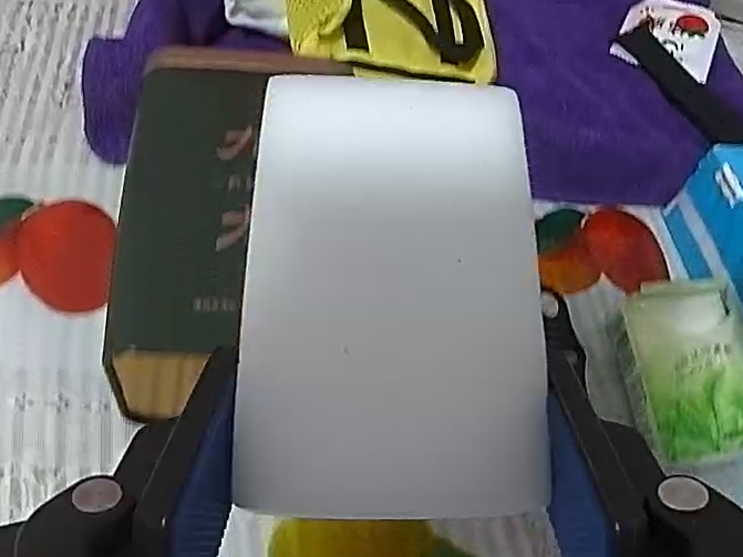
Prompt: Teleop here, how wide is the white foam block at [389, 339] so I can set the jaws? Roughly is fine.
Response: Approximately 5 cm.

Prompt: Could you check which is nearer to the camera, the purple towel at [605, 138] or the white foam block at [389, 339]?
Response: The white foam block.

